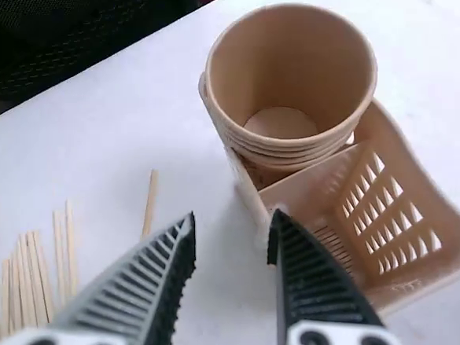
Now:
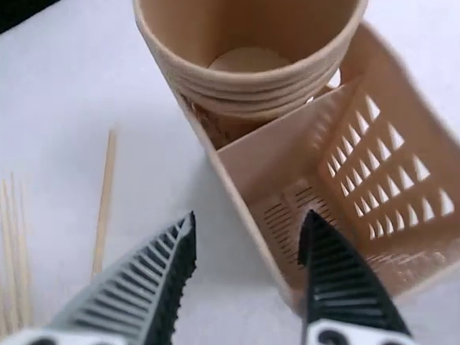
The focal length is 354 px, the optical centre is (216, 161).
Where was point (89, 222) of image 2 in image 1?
[131, 249]
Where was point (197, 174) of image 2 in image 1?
[229, 211]
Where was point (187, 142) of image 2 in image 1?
[221, 182]
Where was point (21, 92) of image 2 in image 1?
[77, 132]
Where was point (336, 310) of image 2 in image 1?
on the gripper
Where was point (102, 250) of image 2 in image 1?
hidden
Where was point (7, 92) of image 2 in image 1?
[65, 131]
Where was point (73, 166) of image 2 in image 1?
[119, 199]
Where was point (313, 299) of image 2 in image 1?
on the gripper
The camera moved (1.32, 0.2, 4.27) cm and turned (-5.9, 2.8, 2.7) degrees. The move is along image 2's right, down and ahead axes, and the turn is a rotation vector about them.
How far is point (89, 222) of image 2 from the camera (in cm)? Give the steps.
Match in image 1: (131, 249)
Lens distortion: small
Corrected for the turn = (131, 249) rotated by (5.9, -2.8, -2.7) degrees = (118, 216)
Shift in x = 118 − 89 = 29 px
Pixels from centre = 118 − 216 = -98 px
Depth = (focal length × move right − pixels from centre × move ahead) / shift = (354 × 1.32 − (-98) × 4.27) / 29 = (467.28 − (-418.46)) / 29 = 885.74 / 29 = 30.5 cm
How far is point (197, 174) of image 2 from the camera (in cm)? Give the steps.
Match in image 1: (229, 211)
Lens distortion: small
Corrected for the turn = (229, 211) rotated by (5.9, -2.8, -2.7) degrees = (213, 174)
Shift in x = 213 − 197 = 16 px
Pixels from centre = 213 − 216 = -3 px
Depth = (focal length × move right − pixels from centre × move ahead) / shift = (354 × 1.32 − (-3) × 4.27) / 16 = (467.28 − (-12.81)) / 16 = 480.09 / 16 = 30.0 cm
